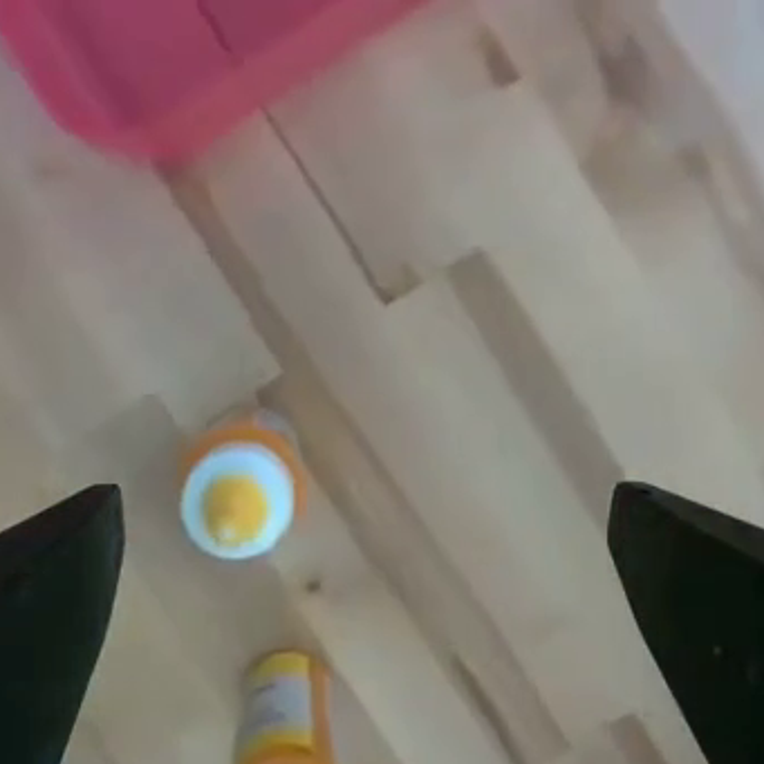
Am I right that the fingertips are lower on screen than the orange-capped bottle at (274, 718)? no
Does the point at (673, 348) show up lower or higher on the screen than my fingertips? higher
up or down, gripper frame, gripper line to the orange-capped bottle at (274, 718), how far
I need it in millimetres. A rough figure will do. down 113
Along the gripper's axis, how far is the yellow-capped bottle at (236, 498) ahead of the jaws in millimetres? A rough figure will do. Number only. 55
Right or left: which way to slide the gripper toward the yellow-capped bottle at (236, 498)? left
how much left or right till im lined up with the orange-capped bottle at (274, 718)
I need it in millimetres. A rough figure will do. left 23
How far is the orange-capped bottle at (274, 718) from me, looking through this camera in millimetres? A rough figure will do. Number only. 223
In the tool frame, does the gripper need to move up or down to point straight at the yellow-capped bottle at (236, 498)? down
